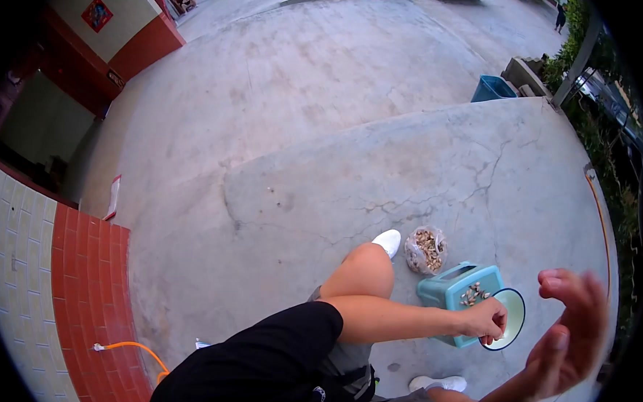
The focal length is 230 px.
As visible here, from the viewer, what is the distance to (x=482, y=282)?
54.8 centimetres

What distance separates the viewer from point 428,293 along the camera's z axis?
26.48 inches

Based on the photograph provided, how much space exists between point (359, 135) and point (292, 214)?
52.9 centimetres

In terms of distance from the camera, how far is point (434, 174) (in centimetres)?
98.0

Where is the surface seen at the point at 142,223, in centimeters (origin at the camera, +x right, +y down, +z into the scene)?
(-137.6, 16.3, 131.0)

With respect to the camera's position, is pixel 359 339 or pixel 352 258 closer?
pixel 359 339

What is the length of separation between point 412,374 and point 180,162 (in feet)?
6.743

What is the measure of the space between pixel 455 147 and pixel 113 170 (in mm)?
3194

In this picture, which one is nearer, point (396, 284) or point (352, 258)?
point (352, 258)

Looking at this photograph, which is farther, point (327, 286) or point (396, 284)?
point (396, 284)

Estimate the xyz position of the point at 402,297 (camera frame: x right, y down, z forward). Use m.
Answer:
(0.323, 0.383, 0.794)

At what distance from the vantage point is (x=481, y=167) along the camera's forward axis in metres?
0.953

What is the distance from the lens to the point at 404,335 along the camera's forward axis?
0.310 meters

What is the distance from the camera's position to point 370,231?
94.3 centimetres

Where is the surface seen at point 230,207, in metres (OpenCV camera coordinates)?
(-0.482, 0.035, 1.123)

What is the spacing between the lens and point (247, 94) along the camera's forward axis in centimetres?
183.7

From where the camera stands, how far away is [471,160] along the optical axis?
978 millimetres

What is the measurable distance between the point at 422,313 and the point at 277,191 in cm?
91.6

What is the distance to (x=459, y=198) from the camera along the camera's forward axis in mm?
912

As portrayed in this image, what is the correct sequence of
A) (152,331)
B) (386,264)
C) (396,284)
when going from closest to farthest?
(386,264) → (396,284) → (152,331)

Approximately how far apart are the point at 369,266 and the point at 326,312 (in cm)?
12.6

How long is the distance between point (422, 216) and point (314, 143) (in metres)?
0.662

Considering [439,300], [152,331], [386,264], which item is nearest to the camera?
[386,264]
